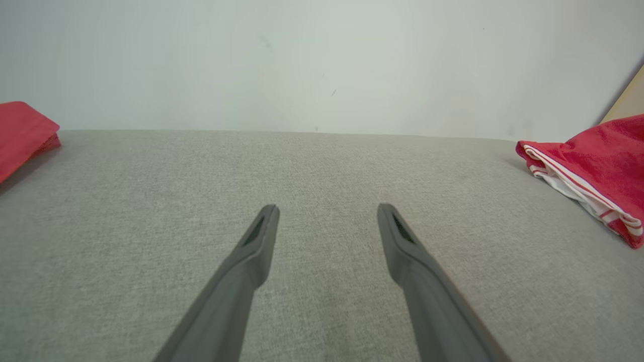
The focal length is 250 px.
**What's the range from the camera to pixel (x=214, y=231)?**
roughly 0.158 metres

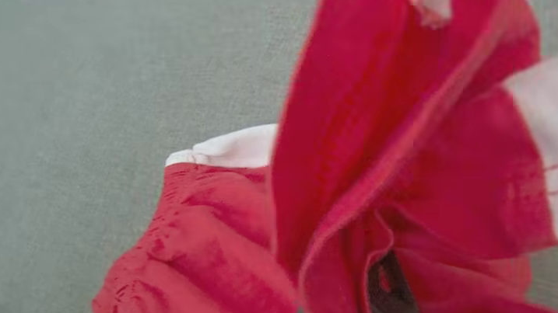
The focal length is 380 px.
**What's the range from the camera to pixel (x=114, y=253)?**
roughly 0.250 metres

